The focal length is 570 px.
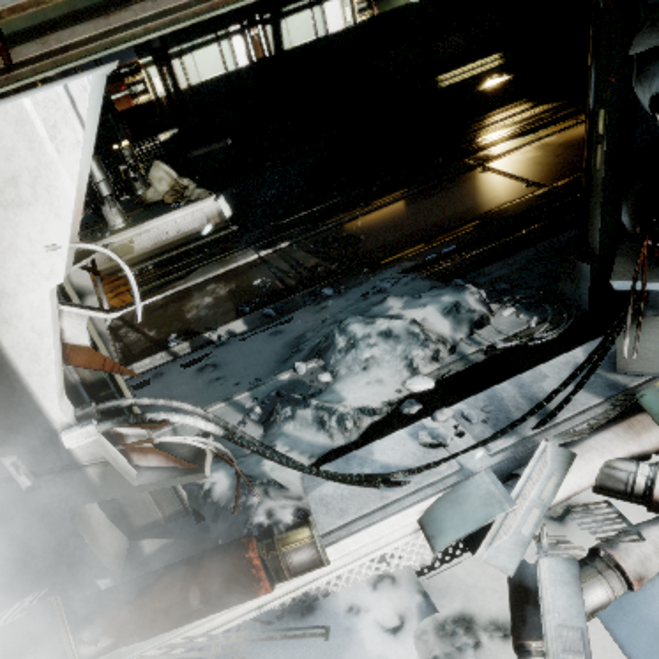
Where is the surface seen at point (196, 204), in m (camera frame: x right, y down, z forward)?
(-2.23, -2.04, 9.33)

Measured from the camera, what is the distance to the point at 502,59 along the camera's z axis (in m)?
11.2

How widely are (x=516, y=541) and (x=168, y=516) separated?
2.18 meters

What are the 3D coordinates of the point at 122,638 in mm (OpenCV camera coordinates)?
(-1179, 1764, 2989)

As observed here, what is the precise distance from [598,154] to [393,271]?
2.93 metres

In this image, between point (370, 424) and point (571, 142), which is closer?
point (370, 424)

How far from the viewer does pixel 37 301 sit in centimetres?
220

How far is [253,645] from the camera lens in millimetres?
3099

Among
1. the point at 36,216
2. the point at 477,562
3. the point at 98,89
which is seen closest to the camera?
the point at 98,89

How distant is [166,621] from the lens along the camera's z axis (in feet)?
9.92

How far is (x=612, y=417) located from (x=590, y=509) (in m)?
0.73

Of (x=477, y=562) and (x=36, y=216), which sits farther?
(x=477, y=562)

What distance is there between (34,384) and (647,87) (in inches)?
131

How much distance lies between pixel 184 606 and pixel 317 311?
3.79m

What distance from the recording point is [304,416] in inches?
162

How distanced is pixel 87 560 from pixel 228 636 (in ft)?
3.12

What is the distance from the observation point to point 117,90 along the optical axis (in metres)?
9.86

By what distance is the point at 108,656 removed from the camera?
3.00m

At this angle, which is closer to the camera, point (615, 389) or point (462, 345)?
point (615, 389)

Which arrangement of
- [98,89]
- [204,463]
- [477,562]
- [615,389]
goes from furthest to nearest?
1. [615,389]
2. [477,562]
3. [204,463]
4. [98,89]

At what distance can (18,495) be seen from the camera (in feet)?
9.18

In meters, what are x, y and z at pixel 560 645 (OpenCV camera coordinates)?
(1.09, 1.52, 2.73)

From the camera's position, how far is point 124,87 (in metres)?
9.87
